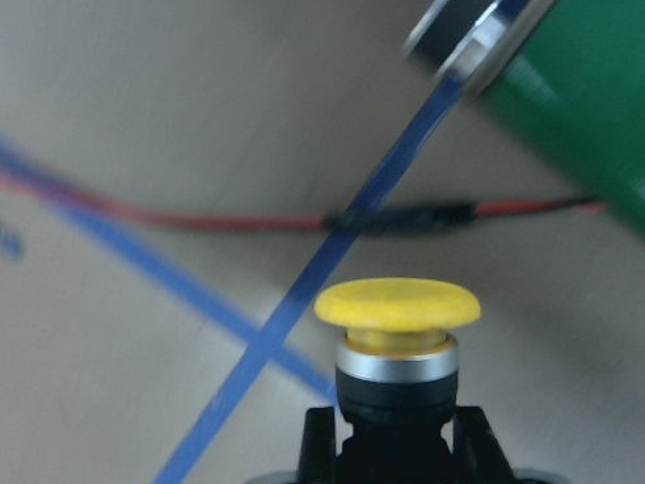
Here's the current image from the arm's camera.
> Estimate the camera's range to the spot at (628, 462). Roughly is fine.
25 centimeters
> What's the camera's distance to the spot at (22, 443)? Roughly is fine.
26 centimeters
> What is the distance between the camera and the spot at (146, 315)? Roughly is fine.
25 centimeters
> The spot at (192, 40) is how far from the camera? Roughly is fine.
24 centimeters
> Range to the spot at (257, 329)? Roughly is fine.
25 centimeters
